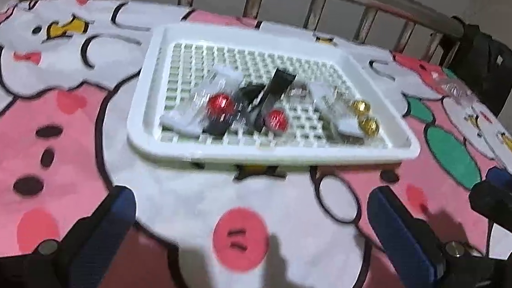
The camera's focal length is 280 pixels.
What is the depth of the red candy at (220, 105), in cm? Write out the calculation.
Real size ≈ 2.7 cm
Opposite edges: (206, 105), (235, 105)
Size in the image = 235 − 206 = 29 px
Depth = focal length × real size / size in the image = 280 × 2.7 / 29 = 26.1 cm
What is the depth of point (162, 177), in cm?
22.3
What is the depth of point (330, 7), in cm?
160.0
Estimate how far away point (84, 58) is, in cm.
31.6
